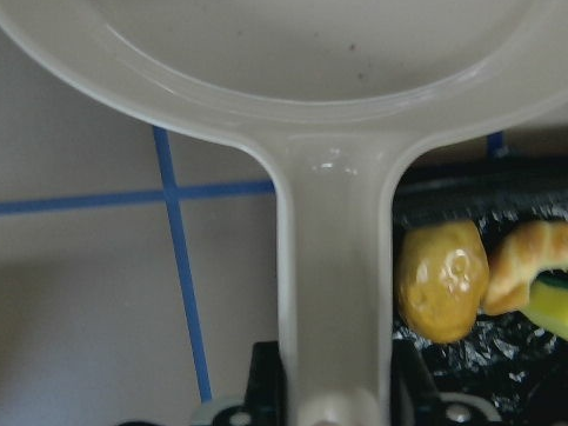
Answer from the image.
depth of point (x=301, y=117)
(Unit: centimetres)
About 17 cm.
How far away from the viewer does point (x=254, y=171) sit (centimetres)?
About 40 cm.
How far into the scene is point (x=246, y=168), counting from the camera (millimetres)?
About 402 mm.
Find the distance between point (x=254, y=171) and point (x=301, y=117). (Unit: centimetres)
About 23 cm.
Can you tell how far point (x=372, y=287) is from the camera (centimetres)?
About 14 cm.
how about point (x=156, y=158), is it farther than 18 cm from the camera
Yes.
